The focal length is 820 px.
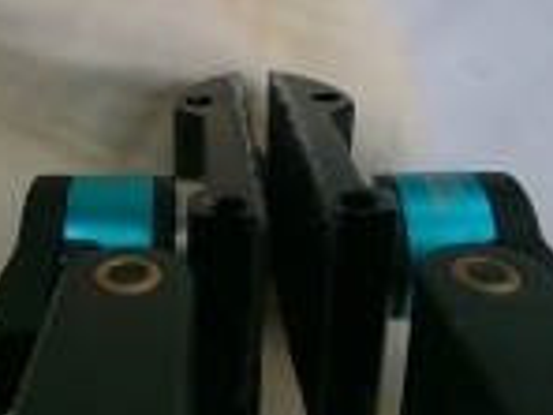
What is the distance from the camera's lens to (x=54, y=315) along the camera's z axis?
6.4 cm

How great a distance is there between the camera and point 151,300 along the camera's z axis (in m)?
0.067

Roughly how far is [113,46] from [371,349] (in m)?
0.058

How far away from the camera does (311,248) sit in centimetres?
8.4

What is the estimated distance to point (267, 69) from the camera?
0.394 ft

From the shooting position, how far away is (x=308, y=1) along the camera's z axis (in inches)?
4.94

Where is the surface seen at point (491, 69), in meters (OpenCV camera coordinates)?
(0.034, -0.022, 0.133)

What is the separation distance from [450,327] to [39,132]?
0.225ft

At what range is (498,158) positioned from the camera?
127 millimetres

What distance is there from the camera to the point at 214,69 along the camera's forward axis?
0.117 m

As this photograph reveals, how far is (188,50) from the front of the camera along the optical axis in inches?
4.64

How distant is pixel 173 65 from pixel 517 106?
54mm

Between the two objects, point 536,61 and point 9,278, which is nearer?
point 9,278

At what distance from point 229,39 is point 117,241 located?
51 mm

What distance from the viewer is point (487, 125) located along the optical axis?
0.422 ft

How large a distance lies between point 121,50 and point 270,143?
2.9 cm

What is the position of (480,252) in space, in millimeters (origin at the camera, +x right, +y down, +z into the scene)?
(18, 4, 76)

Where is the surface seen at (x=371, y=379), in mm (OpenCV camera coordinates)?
(9, 17, 84)
